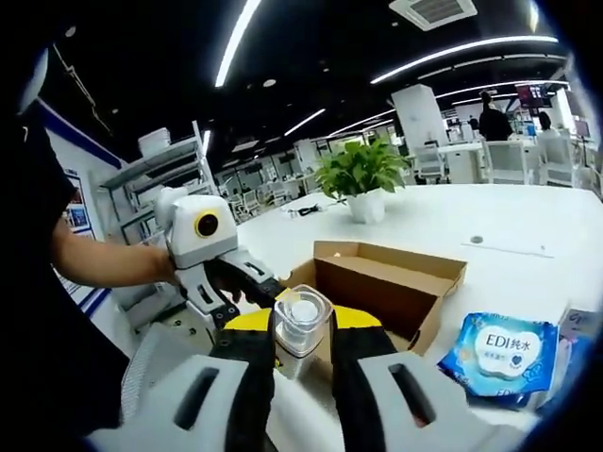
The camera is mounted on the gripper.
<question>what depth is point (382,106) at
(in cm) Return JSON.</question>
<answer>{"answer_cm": 476}</answer>
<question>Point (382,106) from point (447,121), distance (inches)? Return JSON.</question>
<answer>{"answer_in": 82}</answer>
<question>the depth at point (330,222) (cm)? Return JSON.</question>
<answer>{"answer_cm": 97}</answer>
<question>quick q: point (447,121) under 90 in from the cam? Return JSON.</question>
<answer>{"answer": false}</answer>
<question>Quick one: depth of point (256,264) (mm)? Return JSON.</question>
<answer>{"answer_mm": 209}</answer>
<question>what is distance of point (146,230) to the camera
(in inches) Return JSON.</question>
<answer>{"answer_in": 122}</answer>
